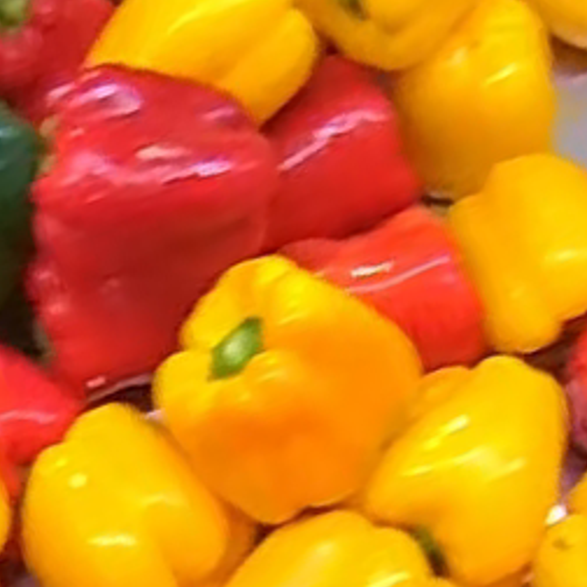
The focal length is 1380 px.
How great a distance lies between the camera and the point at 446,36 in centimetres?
60.2

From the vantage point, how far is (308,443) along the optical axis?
1.658 feet

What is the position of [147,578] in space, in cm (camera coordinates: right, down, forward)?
(-5.6, 11.0, 52.3)

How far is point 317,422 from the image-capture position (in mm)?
501

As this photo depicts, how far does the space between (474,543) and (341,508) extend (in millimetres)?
53

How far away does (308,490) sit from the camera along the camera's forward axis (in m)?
0.52

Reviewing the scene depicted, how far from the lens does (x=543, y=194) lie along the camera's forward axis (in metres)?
0.60

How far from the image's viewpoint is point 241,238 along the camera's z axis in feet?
1.81

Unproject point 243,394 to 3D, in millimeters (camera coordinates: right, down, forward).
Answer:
(-18, 37, 493)

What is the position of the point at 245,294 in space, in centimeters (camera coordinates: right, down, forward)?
(-1.8, 0.1, 53.0)

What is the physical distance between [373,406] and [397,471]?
34mm

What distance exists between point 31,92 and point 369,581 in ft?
0.84

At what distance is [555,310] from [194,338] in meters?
0.16

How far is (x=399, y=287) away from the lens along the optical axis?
0.58 metres

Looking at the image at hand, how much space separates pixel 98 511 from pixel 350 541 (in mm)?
97

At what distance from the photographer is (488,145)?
613mm

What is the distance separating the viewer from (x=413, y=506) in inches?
20.91

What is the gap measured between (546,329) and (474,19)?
142 millimetres
